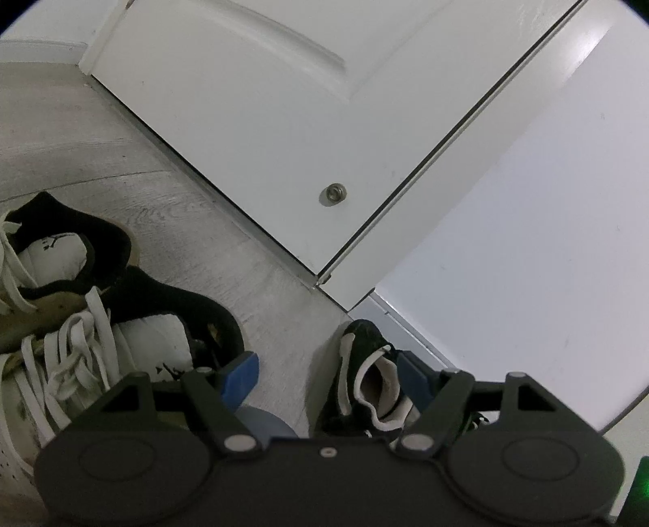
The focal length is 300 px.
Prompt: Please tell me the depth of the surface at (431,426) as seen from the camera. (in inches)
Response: About 2.5 inches

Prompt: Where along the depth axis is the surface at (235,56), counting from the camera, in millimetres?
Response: About 396 millimetres

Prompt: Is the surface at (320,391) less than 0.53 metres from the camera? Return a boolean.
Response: True

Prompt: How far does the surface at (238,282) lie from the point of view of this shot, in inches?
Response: About 15.2 inches

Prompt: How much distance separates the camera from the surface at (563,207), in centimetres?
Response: About 38.3 centimetres

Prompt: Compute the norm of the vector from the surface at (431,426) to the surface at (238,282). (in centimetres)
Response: About 35.6 centimetres

